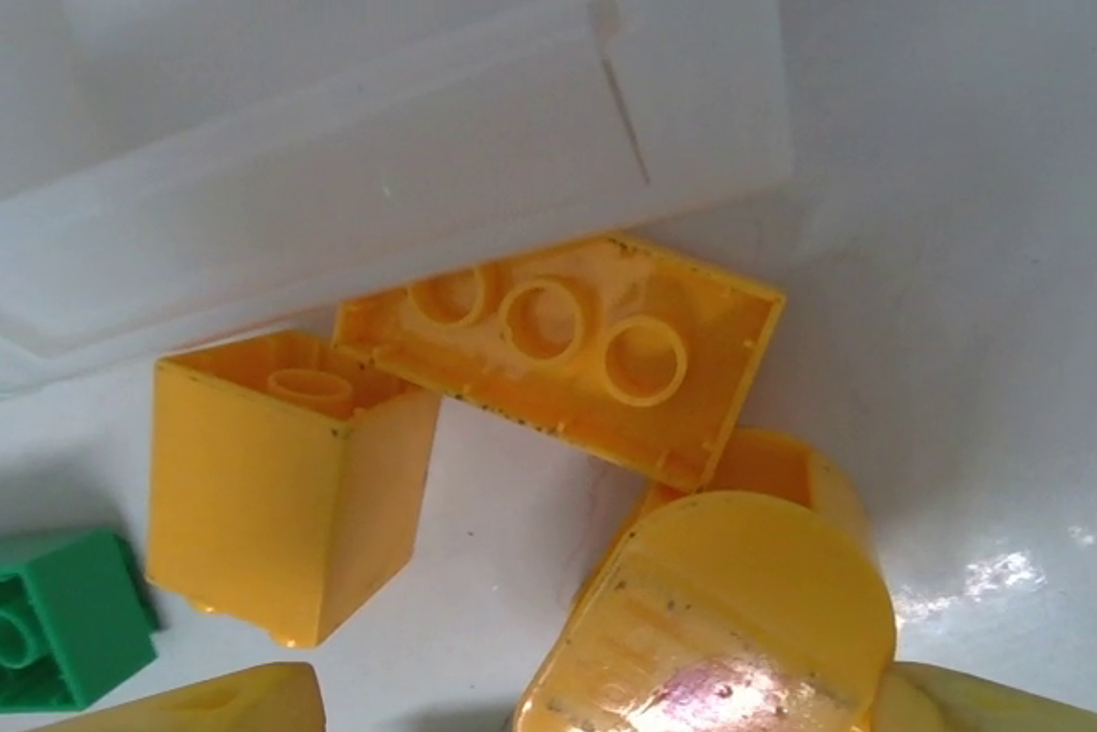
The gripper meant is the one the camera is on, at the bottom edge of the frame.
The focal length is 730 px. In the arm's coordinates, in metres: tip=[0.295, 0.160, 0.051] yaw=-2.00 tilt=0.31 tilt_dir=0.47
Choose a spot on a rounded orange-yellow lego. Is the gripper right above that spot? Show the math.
Rounded orange-yellow lego: at (714, 668)
Going straight down, the gripper lands at: (609, 680)
Offset right in the image ≈ 0.014 m
Offset up in the image ≈ 0.005 m
Image right, in the arm's axes = (cos(yaw), sin(yaw)) = (cos(-2.00), sin(-2.00)) = (-0.416, -0.909)
Image up, in the arm's axes = (-sin(yaw), cos(yaw)) = (0.909, -0.416)
Move = offset right · image right + offset up · image up = 0.014 · (-0.416, -0.909) + 0.005 · (0.909, -0.416) = (-0.001, -0.015) m
Goal = tip + move = (0.295, 0.160) + (-0.001, -0.015) = (0.294, 0.145) m
Distance to move = √((-0.001)² + (-0.015)²) = 0.015 m
Lined up (within 0.02 m)? 0.015 < 0.02, so yes
